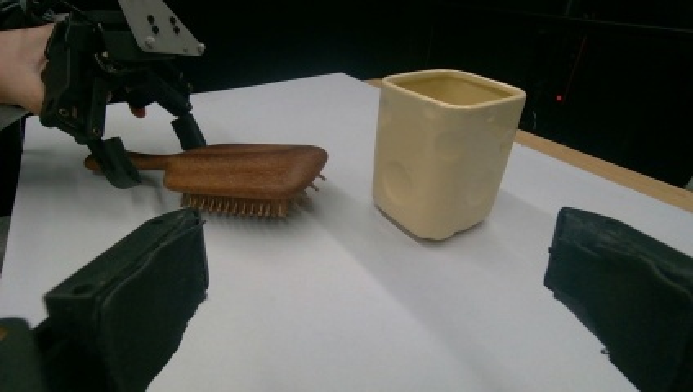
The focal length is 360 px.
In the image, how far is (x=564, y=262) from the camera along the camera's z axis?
84mm

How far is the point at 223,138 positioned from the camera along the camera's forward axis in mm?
428

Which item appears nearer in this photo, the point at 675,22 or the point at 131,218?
the point at 131,218

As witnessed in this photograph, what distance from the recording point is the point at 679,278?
0.202 ft

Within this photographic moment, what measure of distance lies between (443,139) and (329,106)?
33.7 cm

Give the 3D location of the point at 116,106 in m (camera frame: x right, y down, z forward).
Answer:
(-0.323, -0.128, 0.499)

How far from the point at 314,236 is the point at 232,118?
0.915ft

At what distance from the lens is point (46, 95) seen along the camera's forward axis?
0.797 ft

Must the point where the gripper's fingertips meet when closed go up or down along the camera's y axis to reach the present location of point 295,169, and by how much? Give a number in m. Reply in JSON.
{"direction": "up", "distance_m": 0.029}

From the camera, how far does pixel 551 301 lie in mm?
225

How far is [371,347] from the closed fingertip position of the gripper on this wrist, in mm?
113

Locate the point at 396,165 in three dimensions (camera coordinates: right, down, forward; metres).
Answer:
(0.037, -0.023, 0.260)

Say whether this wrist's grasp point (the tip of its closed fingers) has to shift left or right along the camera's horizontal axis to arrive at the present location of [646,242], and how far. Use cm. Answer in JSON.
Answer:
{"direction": "right", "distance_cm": 5.2}

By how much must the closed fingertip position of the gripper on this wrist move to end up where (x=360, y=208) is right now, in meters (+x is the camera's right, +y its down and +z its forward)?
(0.004, 0.001, 0.198)

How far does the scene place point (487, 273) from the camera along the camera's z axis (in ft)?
0.807

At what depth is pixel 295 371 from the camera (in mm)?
184

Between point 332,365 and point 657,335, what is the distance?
152 mm

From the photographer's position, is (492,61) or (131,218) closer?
(131,218)

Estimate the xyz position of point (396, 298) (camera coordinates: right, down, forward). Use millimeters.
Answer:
(33, 64, 225)

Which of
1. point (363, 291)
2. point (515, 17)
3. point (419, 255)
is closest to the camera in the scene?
point (363, 291)

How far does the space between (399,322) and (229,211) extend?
0.511ft

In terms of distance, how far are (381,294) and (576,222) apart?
161mm

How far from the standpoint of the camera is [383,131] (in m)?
0.263

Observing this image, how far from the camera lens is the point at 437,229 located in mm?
259

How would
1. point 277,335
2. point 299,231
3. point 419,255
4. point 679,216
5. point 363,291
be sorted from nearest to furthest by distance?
point 277,335, point 363,291, point 419,255, point 299,231, point 679,216

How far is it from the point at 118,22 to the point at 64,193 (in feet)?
0.546

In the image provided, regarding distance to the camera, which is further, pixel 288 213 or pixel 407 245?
pixel 288 213
